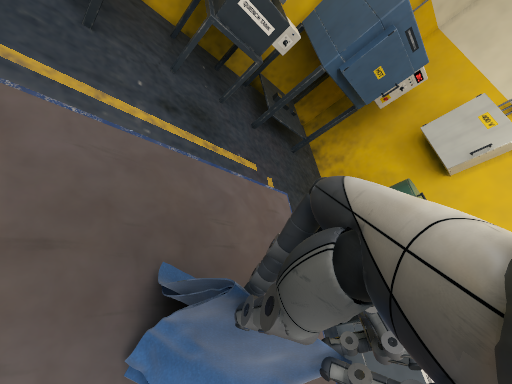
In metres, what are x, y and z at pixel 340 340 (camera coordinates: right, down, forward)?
(0.075, 0.133, 0.218)

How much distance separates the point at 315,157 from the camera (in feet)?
10.773

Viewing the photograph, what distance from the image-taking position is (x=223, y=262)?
12.88 inches

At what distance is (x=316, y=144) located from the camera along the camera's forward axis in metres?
3.325

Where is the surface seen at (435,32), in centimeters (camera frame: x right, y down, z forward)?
(191.8, -170.5, 260.8)

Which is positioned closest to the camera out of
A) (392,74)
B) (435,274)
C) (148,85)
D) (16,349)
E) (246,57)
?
(435,274)

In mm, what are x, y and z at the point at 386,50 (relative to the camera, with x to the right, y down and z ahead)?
(957, -1038, 1791)

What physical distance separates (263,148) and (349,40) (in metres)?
1.080

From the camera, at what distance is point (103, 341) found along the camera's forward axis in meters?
0.200

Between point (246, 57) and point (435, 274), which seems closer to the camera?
point (435, 274)

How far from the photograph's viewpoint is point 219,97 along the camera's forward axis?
7.124ft

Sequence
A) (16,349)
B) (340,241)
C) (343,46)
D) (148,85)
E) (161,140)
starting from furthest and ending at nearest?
(343,46) > (148,85) > (161,140) > (16,349) > (340,241)

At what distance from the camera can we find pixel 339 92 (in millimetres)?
3145

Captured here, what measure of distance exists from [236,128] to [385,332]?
208.6 centimetres

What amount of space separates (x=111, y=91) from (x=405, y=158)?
2.612 metres

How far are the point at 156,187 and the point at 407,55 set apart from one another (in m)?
2.261

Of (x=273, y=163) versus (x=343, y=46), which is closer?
(x=343, y=46)

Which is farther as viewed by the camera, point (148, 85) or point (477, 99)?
point (477, 99)

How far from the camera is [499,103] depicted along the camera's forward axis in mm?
2097

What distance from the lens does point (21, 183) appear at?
0.682 ft

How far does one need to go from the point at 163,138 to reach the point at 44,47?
659 mm

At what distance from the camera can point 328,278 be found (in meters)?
0.081

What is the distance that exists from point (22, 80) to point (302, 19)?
2.230 meters
